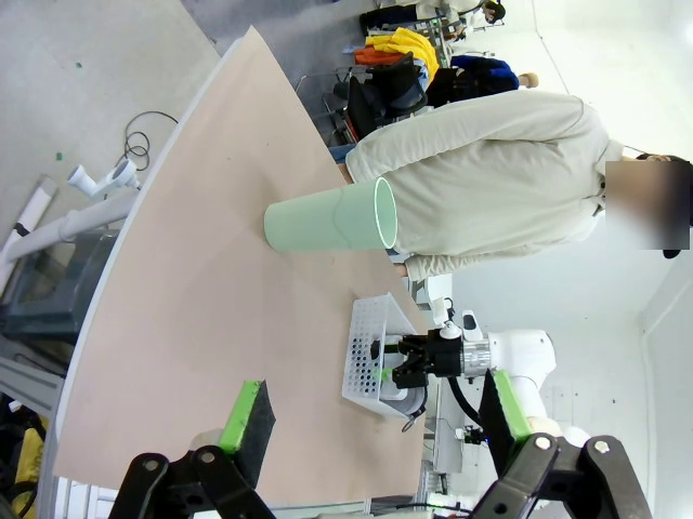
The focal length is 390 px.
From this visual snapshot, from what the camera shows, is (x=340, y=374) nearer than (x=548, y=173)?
Yes

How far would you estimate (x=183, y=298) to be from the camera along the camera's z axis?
0.36m

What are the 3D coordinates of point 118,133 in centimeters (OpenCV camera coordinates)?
(-89.3, -55.2, 122.6)

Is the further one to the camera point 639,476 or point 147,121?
point 639,476

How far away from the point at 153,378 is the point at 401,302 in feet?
2.67

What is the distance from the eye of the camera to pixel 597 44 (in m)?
3.60

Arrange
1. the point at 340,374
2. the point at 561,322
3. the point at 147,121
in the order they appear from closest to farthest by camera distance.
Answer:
the point at 340,374 → the point at 147,121 → the point at 561,322

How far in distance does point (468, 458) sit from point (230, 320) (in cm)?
330.7

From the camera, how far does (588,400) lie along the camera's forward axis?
286.3 cm

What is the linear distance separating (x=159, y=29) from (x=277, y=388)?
172.2 centimetres

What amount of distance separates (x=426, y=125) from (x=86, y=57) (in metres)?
1.28

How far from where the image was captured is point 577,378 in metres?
2.99

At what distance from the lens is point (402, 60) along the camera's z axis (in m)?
2.44

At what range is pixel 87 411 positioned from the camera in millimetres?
247

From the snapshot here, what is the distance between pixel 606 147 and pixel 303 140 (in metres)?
0.70

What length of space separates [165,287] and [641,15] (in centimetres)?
601.8

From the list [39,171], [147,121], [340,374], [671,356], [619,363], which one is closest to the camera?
[340,374]

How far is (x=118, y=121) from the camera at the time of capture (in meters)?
1.22

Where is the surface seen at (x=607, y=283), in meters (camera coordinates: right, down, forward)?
(1.964, 0.038, 2.592)

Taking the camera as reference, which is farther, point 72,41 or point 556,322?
point 556,322

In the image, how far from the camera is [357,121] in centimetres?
235.7

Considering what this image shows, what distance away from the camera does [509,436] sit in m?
0.10

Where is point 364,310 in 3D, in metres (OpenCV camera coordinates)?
(0.019, 0.061, 0.745)
